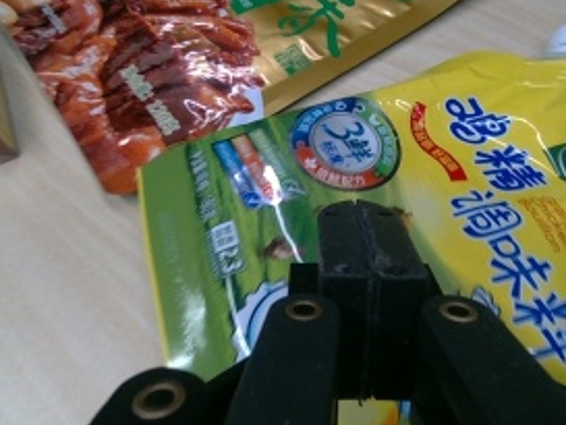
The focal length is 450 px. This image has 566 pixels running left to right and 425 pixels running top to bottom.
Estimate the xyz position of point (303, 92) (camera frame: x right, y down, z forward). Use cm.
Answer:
(1.0, -5.5, 20.3)

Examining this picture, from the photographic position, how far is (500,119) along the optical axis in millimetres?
168

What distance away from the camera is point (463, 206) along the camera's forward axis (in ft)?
0.491

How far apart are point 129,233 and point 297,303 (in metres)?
0.125

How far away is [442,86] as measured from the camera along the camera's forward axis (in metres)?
0.179

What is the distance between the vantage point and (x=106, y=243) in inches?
7.05

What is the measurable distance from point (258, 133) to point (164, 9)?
4.01 inches

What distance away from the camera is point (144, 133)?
19.5 centimetres

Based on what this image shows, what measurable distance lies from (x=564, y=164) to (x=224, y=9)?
0.169 m

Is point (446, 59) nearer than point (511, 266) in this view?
No

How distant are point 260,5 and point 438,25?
0.090 metres

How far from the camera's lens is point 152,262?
0.153 meters

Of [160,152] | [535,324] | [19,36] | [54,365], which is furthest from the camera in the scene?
[19,36]

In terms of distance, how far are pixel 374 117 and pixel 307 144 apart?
29 millimetres

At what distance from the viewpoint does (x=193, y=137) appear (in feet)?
0.634

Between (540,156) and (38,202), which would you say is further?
(38,202)

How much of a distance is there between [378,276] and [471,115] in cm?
12.3

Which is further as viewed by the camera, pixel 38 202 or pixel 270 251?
pixel 38 202

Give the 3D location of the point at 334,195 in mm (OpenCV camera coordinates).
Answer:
(18, -6, 156)

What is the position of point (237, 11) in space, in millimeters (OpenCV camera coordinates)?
(-22, -100, 223)

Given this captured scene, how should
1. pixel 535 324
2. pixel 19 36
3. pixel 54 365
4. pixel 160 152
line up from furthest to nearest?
pixel 19 36 → pixel 160 152 → pixel 54 365 → pixel 535 324

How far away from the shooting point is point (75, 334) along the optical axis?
162 mm

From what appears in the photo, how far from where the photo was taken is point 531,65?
18.1cm
